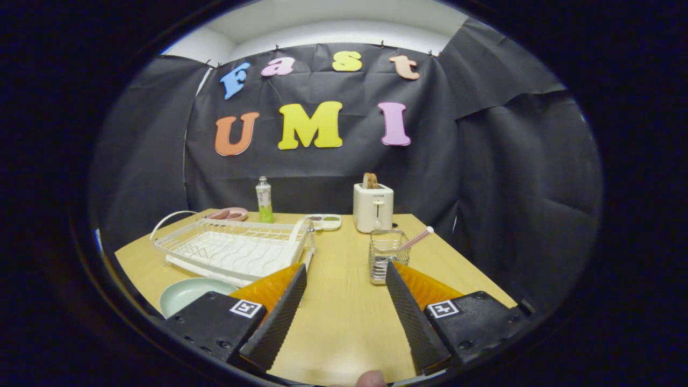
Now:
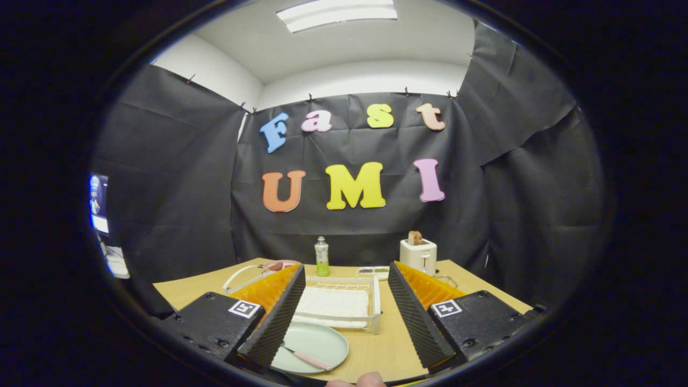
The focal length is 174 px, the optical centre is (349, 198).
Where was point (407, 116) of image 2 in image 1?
[377, 64]
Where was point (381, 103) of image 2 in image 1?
[351, 51]
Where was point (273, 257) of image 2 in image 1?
[222, 206]
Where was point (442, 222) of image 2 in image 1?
[406, 172]
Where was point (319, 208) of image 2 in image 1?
[270, 149]
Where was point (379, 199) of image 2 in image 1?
[336, 138]
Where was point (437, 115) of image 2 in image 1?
[412, 66]
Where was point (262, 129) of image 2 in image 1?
[223, 79]
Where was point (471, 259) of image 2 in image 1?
[438, 218]
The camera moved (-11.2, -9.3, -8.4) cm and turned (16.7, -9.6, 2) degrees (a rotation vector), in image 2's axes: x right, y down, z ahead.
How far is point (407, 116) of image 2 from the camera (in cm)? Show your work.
Match in image 1: (377, 64)
Lens distortion: too large to triangulate
Depth ≈ 106.3 cm
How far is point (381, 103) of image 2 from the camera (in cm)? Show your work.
Match in image 1: (351, 51)
Lens distortion: too large to triangulate
Depth ≈ 110.3 cm
